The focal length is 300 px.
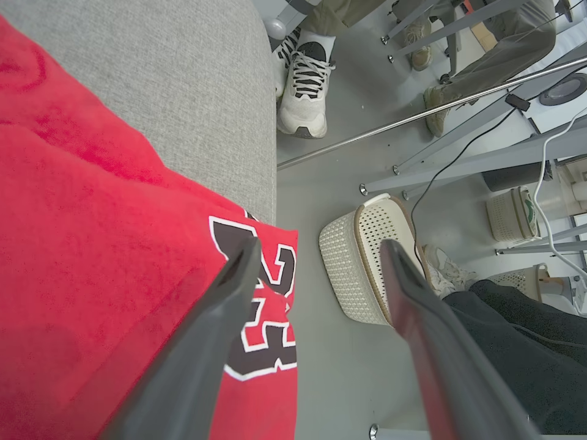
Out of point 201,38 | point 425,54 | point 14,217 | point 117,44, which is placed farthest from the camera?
point 425,54

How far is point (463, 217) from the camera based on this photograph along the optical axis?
4.635 feet

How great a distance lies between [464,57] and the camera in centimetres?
180.5

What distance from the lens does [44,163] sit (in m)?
0.107

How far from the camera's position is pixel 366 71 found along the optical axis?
1200 mm

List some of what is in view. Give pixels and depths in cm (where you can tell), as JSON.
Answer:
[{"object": "loose cable", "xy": [537, 195]}, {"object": "white basket", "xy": [355, 269], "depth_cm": 63.2}]

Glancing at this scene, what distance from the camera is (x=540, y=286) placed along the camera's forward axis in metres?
1.143

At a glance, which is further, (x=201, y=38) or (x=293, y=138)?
(x=293, y=138)

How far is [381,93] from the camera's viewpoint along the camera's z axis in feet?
4.026

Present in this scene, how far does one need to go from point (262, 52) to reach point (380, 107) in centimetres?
104.5

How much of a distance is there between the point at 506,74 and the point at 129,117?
1544mm

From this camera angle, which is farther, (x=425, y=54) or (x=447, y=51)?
(x=447, y=51)

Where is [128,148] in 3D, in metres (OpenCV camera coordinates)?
(-0.073, -0.032, 0.135)

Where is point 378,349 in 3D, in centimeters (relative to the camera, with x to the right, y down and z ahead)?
(22.8, 34.8, 79.3)

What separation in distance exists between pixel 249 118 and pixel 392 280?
0.187 metres

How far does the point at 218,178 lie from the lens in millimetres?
200

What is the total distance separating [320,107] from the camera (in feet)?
2.421

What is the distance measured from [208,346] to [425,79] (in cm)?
181.1
